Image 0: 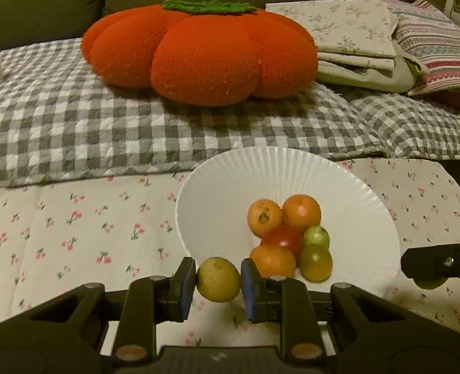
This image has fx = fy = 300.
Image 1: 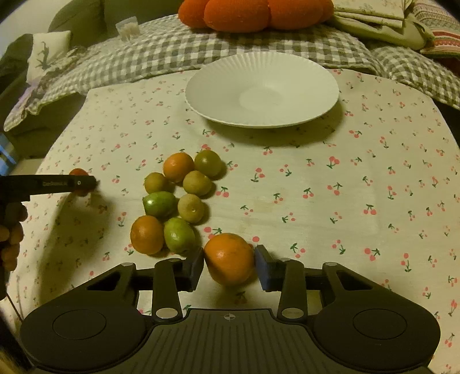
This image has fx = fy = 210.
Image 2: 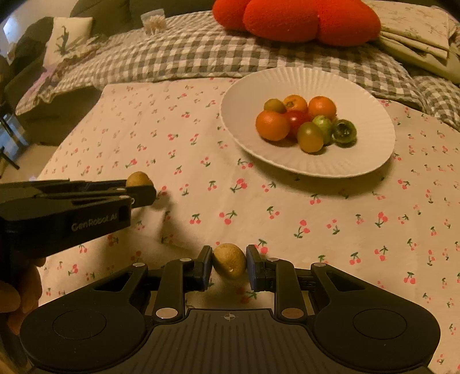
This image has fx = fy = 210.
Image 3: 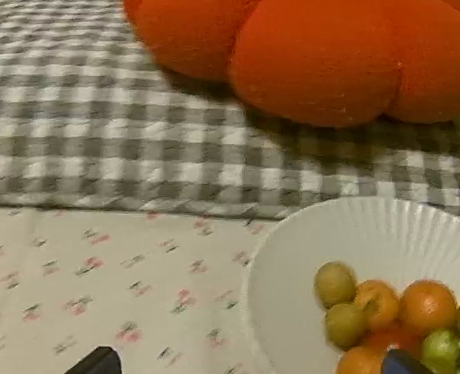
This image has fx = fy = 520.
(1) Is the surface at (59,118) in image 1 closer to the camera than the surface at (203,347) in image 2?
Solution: no
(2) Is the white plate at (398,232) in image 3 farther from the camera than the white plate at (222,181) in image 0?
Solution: yes
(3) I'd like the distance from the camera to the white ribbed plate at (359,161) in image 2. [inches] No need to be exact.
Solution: 7 inches
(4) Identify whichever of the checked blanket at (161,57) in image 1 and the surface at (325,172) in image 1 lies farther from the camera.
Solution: the checked blanket at (161,57) in image 1
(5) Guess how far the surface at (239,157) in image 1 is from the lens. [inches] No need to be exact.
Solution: 10 inches
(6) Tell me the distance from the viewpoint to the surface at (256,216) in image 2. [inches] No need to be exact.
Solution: 8 inches
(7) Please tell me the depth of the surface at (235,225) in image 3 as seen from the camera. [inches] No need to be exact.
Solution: 16 inches
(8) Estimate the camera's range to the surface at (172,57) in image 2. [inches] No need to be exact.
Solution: 14 inches
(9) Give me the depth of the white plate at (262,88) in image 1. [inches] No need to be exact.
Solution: 12 inches
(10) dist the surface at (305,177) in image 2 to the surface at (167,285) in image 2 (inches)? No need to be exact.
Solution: 7 inches
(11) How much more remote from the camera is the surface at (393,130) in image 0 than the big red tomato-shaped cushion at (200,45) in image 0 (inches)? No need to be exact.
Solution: 6 inches
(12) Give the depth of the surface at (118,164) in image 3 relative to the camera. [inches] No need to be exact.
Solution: 16 inches
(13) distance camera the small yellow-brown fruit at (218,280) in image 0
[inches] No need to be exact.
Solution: 6 inches
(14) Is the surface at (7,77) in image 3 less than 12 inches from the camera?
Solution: no
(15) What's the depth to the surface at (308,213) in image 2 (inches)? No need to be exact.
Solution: 8 inches
